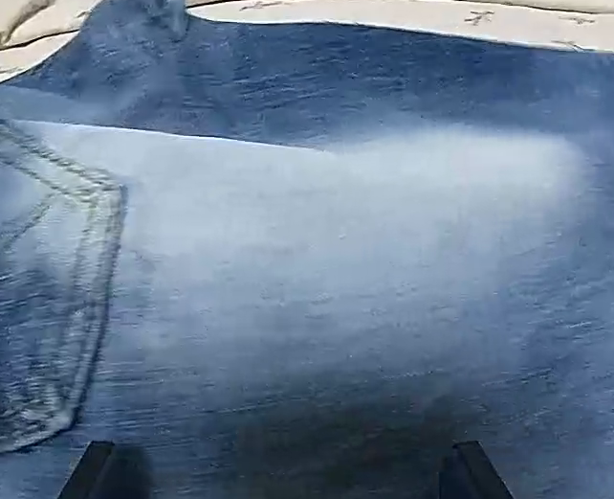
Find the jeans. Give the pixel, then the depth in inches. Format: JSON
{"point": [284, 257], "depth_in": 5.8}
When you look at this picture and think about how far things are from the camera, which would you say is nearer, the point at (126, 75) or the point at (54, 147)? Format: JSON
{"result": "point at (54, 147)"}
